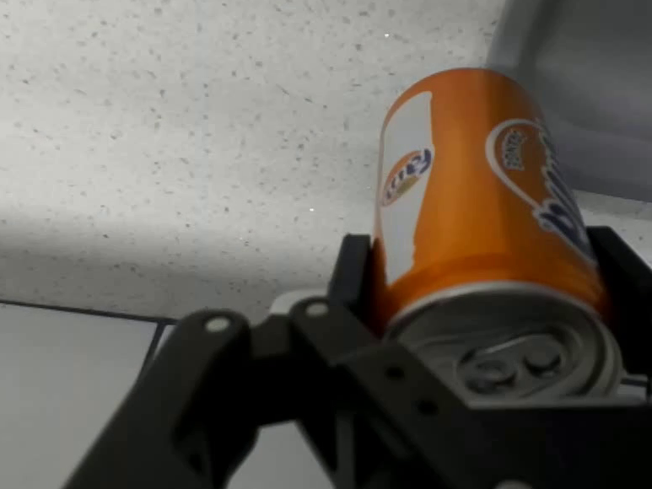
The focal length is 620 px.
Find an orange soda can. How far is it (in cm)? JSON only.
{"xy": [489, 296], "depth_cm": 13.0}
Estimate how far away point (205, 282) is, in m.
0.34
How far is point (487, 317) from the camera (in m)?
0.13
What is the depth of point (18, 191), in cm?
30.8
